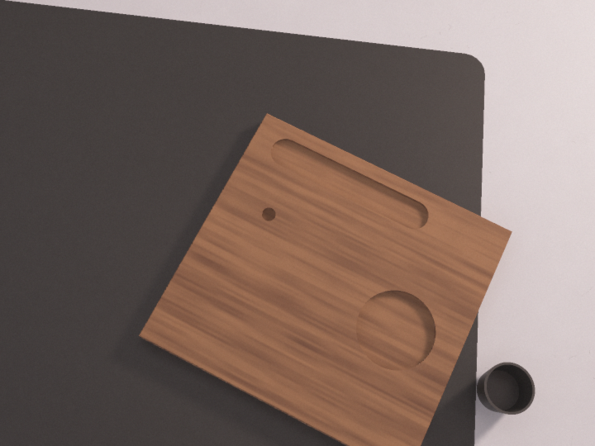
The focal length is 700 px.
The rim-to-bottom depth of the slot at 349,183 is 3 millimetres.
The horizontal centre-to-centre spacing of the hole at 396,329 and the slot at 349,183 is 105 millimetres.
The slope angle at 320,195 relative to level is 0 degrees.
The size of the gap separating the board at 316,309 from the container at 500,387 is 19 millimetres.
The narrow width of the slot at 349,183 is 21 millimetres.
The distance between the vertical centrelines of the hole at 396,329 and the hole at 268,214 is 114 millimetres.
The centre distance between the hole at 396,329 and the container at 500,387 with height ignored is 77 millimetres.
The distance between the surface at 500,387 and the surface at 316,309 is 129 millimetres.
